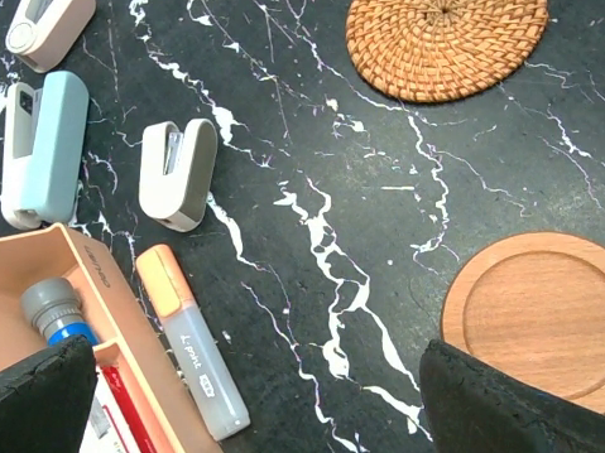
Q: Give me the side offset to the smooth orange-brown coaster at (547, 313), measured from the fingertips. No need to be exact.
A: Right: 13 cm.
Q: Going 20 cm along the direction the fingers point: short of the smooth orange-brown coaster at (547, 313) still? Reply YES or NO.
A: NO.
